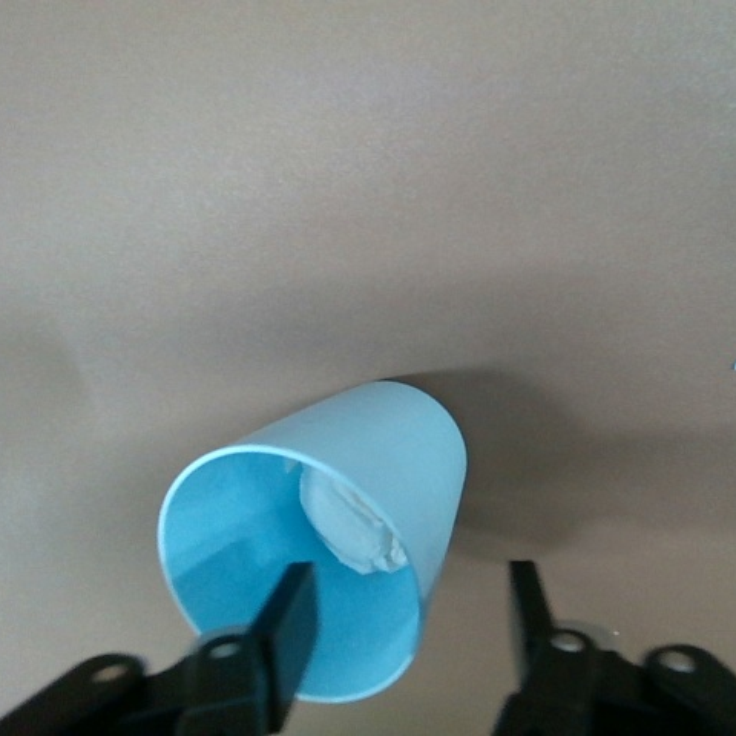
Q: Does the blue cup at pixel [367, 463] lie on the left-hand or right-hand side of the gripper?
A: Left
